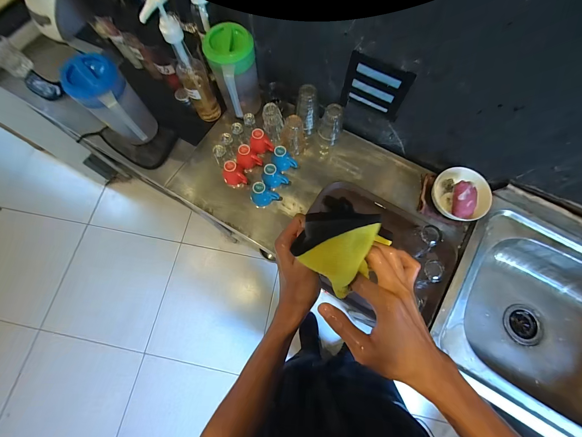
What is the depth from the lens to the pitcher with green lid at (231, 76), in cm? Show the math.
Edge pixels: (216, 23), (255, 114)
Physical size parallel to the image plane ≈ 28.1 cm
Size in pixels = √((255 - 216)² + (114 - 23)²) = 99 px
Focal length ≈ 250 px
Distance = focal length · physical size / size in pixels = 250 · 28.1 / 99 = 71.0 cm
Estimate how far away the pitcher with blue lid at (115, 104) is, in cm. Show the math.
Edge pixels: (67, 60), (157, 132)
Physical size parallel to the image plane ≈ 31.5 cm
Size in pixels = √((157 - 67)² + (132 - 60)²) = 115 px
Distance = focal length · physical size / size in pixels = 250 · 31.5 / 115 = 68.5 cm
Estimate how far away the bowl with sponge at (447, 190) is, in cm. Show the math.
Edge pixels: (431, 194), (492, 194)
Physical size parallel to the image plane ≈ 16.4 cm
Size in pixels = 492 - 431 = 61 px
Distance = focal length · physical size / size in pixels = 250 · 16.4 / 61 = 67.2 cm
